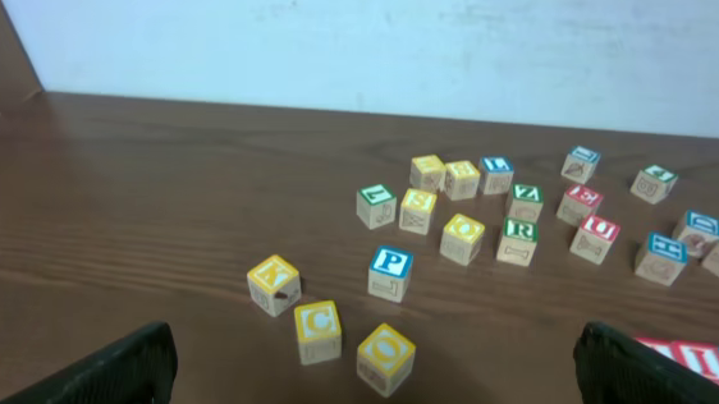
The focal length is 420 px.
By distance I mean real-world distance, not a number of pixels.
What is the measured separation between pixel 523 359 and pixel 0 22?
2.494 feet

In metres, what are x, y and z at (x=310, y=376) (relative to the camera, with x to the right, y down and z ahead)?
(-0.035, 0.123, 0.295)

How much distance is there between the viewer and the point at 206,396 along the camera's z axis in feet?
0.93

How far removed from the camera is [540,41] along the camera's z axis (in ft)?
1.73

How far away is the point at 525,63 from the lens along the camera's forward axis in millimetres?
548

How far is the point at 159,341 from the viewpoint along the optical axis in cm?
9.0

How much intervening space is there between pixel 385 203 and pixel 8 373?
0.31m

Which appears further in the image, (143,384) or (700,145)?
(700,145)

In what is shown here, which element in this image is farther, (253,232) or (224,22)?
(224,22)

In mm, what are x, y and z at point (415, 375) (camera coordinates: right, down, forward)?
(40, 124, 297)

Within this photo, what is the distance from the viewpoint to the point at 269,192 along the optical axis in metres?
0.46

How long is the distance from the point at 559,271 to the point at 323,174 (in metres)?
0.27

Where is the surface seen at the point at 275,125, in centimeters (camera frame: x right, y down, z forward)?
(-11.5, -10.5, 57.6)

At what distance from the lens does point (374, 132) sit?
0.57 m

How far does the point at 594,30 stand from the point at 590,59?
38 millimetres

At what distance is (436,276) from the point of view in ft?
1.21

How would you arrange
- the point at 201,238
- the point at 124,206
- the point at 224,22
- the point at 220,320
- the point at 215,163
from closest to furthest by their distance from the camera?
the point at 220,320, the point at 201,238, the point at 124,206, the point at 215,163, the point at 224,22

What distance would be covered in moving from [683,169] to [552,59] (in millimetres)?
219

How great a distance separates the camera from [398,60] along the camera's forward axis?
565 millimetres

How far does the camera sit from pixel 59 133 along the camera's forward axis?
0.55 metres

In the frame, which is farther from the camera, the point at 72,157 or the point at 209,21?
the point at 209,21

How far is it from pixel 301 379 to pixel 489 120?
0.46m

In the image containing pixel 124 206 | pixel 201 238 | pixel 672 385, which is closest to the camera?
pixel 672 385
